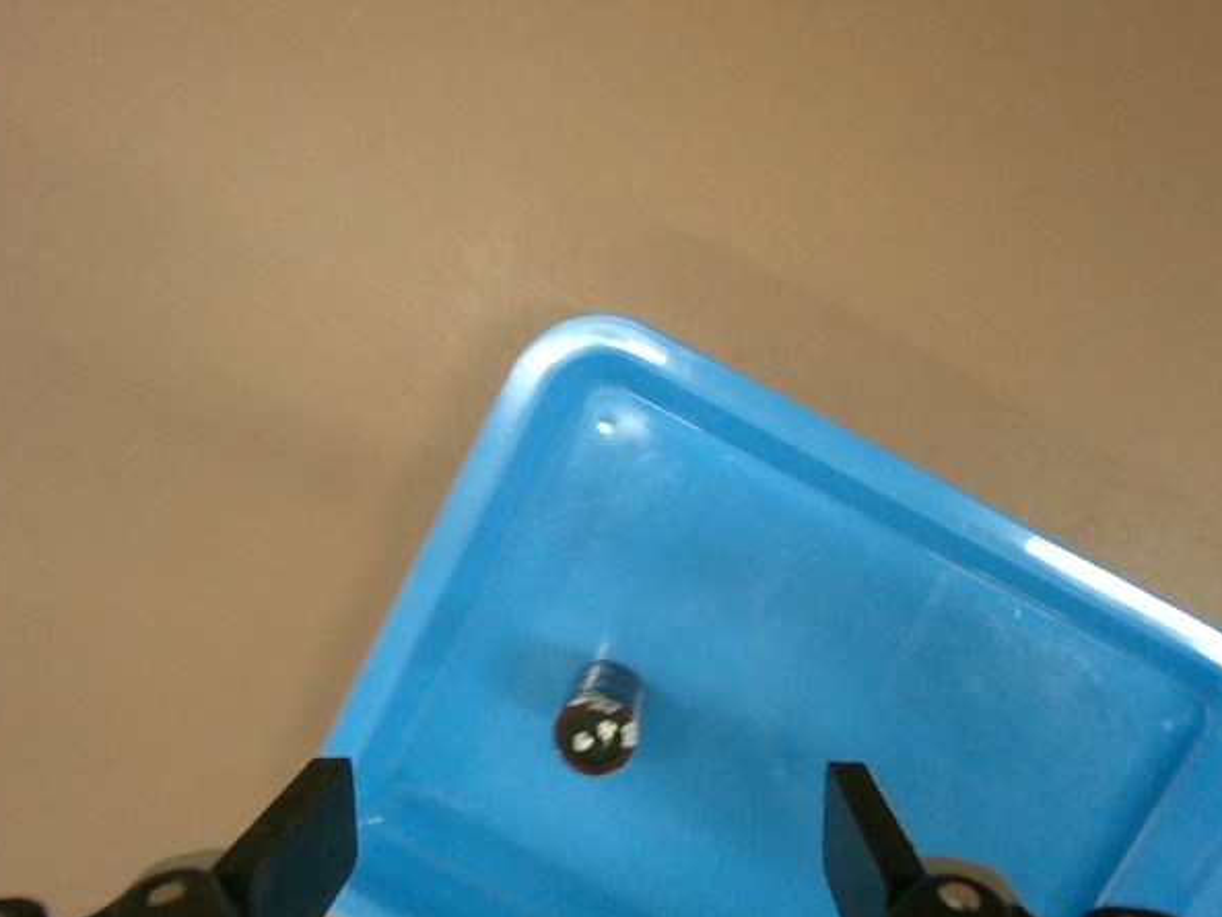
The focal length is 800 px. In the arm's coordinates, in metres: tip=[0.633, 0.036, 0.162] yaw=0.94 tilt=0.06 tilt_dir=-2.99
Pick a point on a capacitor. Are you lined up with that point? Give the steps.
Capacitor: pixel (602, 714)
Where the gripper would land: (630, 634)
Offset right in the image ≈ -0.008 m
Offset up in the image ≈ -0.018 m
Image right, in the arm's axes = (cos(yaw), sin(yaw)) = (cos(0.94), sin(0.94)) = (0.590, 0.808)
Image up, in the arm's axes = (-sin(yaw), cos(yaw)) = (-0.808, 0.590)
Move = offset right · image right + offset up · image up = -0.008 · (0.590, 0.808) + (-0.018) · (-0.808, 0.590) = (0.010, -0.017) m
Target = tip + move = (0.633, 0.036) + (0.010, -0.017) = (0.643, 0.019) m
Distance to move = √(0.010² + (-0.017)²) = 0.01972 m
Lined up (within 0.02 m)? 0.01972 < 0.02, so yes
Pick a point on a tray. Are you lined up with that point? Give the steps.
Tray: pixel (942, 621)
Where the gripper would land: (630, 634)
Offset right in the image ≈ 0.126 m
Offset up in the image ≈ 0.003 m
Image right, in the arm's axes = (cos(yaw), sin(yaw)) = (cos(0.94), sin(0.94)) = (0.590, 0.808)
Image up, in the arm's axes = (-sin(yaw), cos(yaw)) = (-0.808, 0.590)
Move = offset right · image right + offset up · image up = 0.126 · (0.590, 0.808) + 0.003 · (-0.808, 0.590) = (0.072, 0.104) m
Target = tip + move = (0.633, 0.036) + (0.072, 0.104) = (0.705, 0.140) m
Distance to move = √(0.072² + 0.104²) = 0.126 m
Lined up (within 0.02 m)? 0.126 ≥ 0.02, so no
